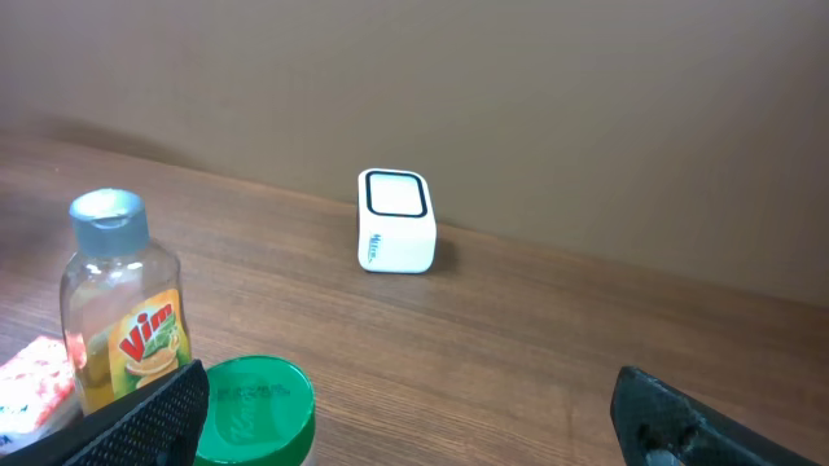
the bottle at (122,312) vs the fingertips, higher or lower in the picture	higher
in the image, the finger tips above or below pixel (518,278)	below
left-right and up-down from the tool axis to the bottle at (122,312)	149 mm left and 56 mm down
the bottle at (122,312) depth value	215 mm
